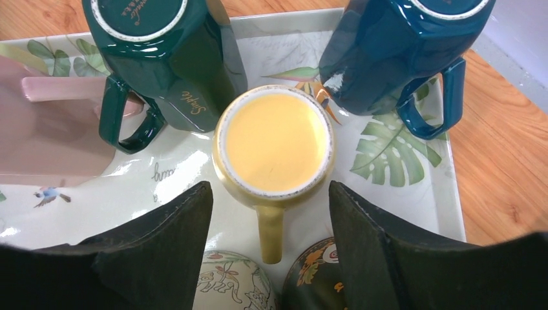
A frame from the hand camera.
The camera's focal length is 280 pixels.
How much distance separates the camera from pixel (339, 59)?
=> roughly 19.9cm
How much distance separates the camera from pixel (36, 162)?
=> roughly 17.3cm
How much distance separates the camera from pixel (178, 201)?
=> roughly 10.8cm
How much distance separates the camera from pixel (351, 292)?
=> roughly 10.5cm
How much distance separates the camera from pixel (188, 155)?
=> roughly 23.6cm
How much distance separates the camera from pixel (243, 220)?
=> roughly 23.2cm
